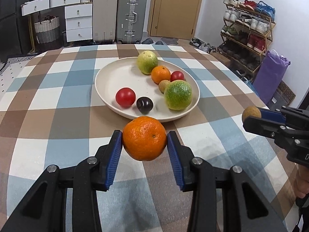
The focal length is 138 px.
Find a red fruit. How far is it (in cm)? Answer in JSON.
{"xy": [125, 97], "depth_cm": 21.1}
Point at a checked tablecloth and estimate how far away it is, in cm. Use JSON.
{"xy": [63, 137], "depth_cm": 16.8}
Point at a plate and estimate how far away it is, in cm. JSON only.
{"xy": [106, 83], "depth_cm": 26.2}
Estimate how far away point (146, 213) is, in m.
0.110
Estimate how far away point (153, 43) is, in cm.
178.5
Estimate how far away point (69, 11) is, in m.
1.212
